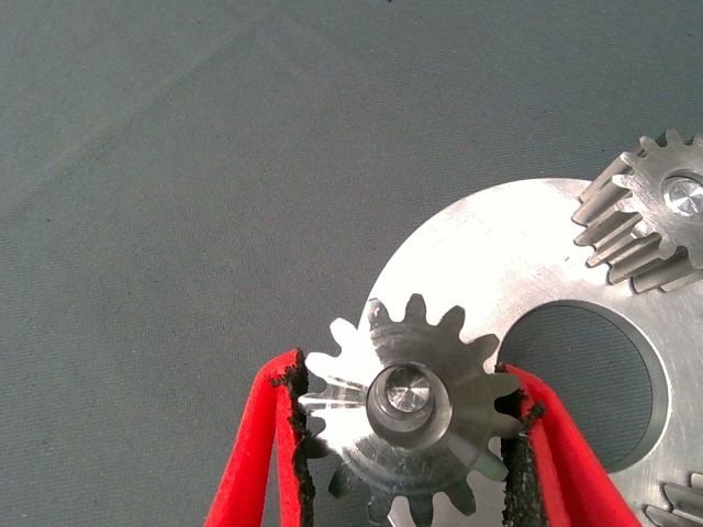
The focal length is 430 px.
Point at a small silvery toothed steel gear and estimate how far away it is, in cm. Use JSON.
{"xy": [406, 405], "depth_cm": 7.6}
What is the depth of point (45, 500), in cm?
12.5
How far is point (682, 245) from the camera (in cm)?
10.6
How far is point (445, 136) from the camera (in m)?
0.16
